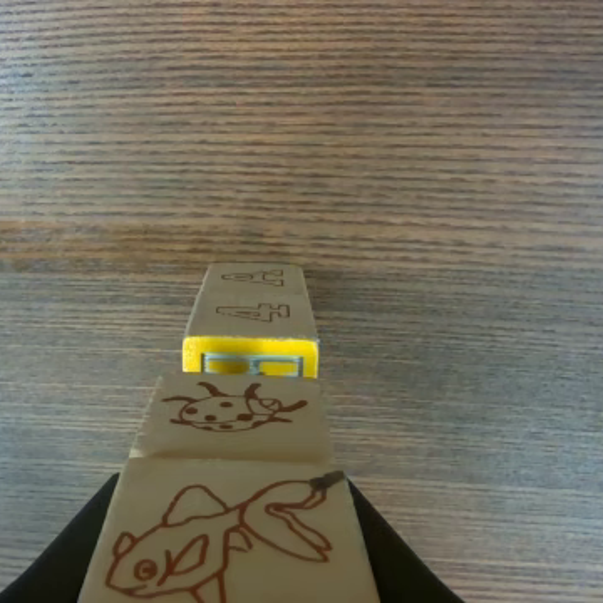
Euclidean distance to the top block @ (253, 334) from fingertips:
0.036 m
